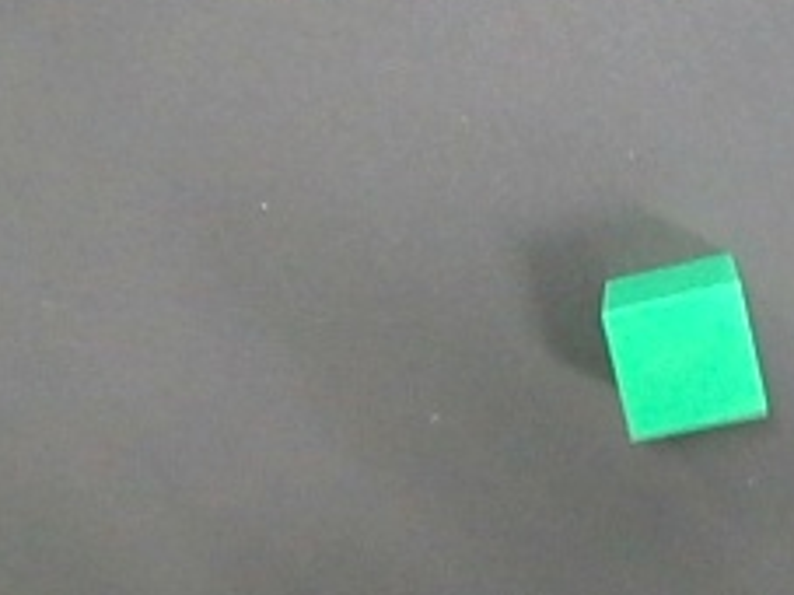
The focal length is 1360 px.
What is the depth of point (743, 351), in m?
0.345
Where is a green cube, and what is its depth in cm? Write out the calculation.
Location: (680, 323)
Endpoints: (612, 364), (748, 334)
Apparent size = √((748 − 612)² + (364 − 334)²) = 139 px
Actual size ≈ 3.5 cm
Distance = focal length × actual size / apparent size = 1360 × 3.5 / 139 = 34.2 cm
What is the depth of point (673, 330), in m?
0.347
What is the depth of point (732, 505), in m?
0.388
